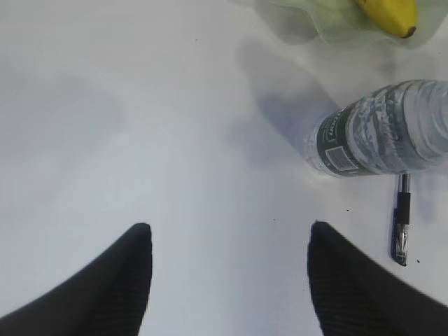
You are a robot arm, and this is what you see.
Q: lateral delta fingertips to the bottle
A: right by 9.5cm
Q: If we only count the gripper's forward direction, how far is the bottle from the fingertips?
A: 10.8cm
